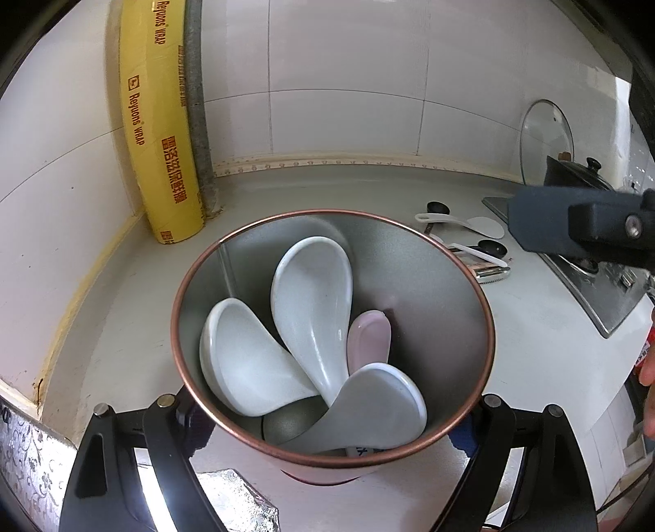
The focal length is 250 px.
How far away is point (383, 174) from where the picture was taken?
1.531 feet

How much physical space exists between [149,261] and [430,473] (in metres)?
0.39

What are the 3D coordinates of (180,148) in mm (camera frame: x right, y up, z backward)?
(-188, 170, -251)

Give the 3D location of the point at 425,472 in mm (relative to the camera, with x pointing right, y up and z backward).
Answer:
(69, -134, -129)

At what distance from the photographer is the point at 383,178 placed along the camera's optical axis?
0.47 meters

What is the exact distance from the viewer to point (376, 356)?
3.86 inches

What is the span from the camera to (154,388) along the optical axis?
16.4cm

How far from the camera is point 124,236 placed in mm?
249

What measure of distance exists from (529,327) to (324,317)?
266mm

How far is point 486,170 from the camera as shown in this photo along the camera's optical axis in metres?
0.49

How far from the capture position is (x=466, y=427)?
62mm

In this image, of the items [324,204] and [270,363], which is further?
[324,204]

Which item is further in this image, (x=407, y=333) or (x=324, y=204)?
(x=324, y=204)

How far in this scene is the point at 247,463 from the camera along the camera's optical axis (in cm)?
13.2

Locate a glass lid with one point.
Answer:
[545,135]

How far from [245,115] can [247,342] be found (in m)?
0.44

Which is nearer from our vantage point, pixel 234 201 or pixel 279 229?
pixel 279 229

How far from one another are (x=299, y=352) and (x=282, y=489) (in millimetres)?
112
